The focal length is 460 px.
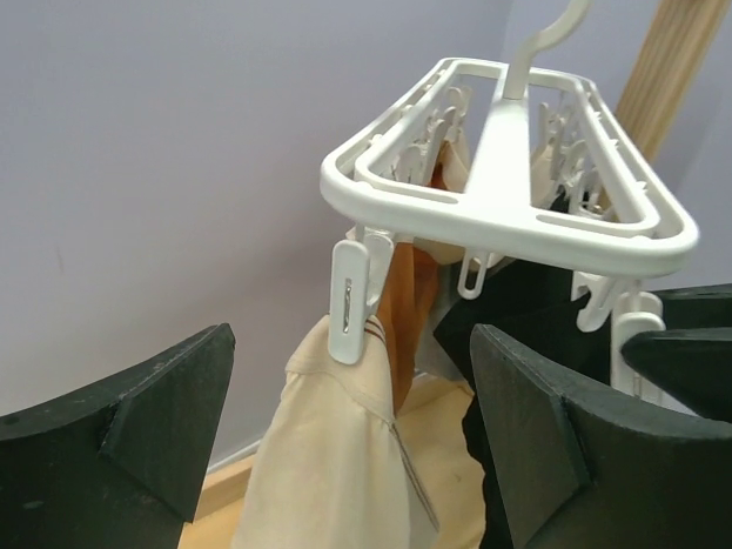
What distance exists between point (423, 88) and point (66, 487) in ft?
1.065

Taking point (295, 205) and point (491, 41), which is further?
point (491, 41)

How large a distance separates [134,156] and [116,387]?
31.9 cm

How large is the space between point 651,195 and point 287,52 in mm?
327

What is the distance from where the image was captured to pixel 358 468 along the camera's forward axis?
7.97 inches

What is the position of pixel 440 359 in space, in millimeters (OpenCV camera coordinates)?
(62, 71, 386)

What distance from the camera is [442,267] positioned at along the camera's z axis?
352 millimetres

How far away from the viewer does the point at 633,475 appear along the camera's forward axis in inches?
2.35

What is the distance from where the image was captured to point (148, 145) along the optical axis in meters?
0.363

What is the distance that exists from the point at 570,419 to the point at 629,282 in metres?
0.091

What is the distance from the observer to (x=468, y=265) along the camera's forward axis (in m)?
0.329

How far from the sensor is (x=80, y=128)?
330mm

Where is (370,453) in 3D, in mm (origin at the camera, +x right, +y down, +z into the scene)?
(2, 81, 206)

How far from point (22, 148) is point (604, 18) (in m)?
0.543

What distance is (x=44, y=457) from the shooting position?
0.064 meters

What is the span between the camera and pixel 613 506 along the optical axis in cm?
6.5

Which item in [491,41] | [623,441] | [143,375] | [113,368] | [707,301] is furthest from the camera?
[491,41]

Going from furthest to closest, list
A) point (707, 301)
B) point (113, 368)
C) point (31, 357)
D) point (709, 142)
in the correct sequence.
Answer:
point (709, 142) > point (113, 368) > point (31, 357) > point (707, 301)

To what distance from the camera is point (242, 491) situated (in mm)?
523

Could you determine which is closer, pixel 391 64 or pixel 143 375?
pixel 143 375

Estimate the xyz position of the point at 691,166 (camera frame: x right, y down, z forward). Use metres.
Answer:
(0.345, -0.115, 0.481)

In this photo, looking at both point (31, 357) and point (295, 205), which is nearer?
point (31, 357)

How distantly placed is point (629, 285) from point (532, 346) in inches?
4.02
